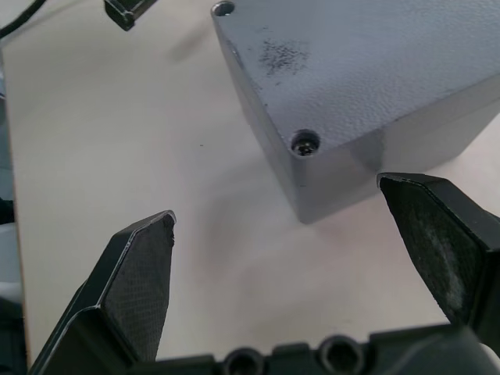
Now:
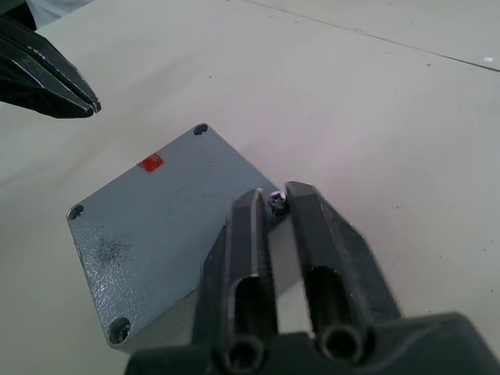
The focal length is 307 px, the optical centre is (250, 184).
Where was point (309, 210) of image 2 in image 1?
on the gripper
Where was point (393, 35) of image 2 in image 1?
out of view
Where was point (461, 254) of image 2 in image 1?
out of view
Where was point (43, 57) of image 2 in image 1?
out of view
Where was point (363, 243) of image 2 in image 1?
on the gripper
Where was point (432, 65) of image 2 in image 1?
out of view
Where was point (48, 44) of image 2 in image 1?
out of view
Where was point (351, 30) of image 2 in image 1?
out of view
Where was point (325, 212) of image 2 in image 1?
on the gripper
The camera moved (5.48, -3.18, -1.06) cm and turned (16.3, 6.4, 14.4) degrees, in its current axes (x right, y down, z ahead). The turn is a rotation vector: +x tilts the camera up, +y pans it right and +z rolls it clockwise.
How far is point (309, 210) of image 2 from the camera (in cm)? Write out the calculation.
Match in image 1: it moves with the camera, so can't triangulate
Depth: about 8.3 cm
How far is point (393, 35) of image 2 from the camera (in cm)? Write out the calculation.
Match in image 1: out of view, so can't triangulate
Depth: about 25.9 cm
